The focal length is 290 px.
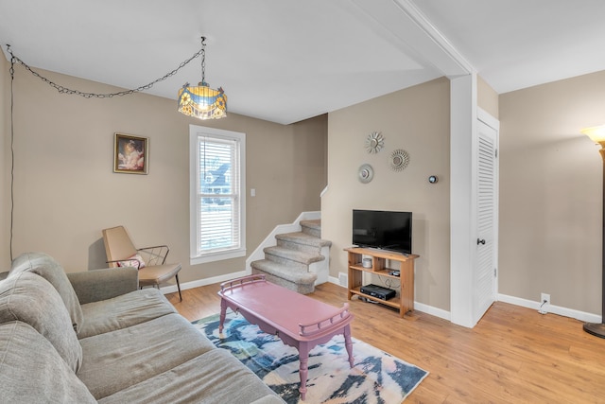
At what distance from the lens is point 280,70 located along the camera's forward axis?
9.20 ft

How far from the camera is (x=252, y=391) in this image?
1.24 metres

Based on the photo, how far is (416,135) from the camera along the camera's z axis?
318 cm

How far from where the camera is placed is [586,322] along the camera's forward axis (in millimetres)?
2822

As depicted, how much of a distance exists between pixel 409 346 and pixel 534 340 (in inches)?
44.7

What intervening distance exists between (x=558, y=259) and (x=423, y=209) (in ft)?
4.79

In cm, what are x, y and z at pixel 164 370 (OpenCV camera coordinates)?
(-69, 84, 143)

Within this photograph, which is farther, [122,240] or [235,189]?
[235,189]

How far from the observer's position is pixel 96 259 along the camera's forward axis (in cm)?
319

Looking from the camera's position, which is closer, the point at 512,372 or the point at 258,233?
the point at 512,372

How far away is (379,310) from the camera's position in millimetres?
3162

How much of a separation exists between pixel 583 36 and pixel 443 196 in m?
1.58

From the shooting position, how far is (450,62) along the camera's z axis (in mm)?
2461

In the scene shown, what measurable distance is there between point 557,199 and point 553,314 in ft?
3.97

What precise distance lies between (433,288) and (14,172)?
4318 millimetres

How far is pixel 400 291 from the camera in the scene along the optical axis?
3084 mm

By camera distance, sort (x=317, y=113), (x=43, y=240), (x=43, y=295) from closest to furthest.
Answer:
(x=43, y=295), (x=43, y=240), (x=317, y=113)

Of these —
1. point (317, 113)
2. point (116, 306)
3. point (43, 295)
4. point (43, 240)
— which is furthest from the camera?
point (317, 113)

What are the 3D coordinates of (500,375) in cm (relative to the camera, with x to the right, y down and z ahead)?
(141, 124, 204)

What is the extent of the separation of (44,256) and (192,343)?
132cm

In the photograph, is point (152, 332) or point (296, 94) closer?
point (152, 332)

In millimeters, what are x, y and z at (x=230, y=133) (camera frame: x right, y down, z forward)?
(-1048, -986, 4148)

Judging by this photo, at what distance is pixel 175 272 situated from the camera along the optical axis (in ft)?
10.5
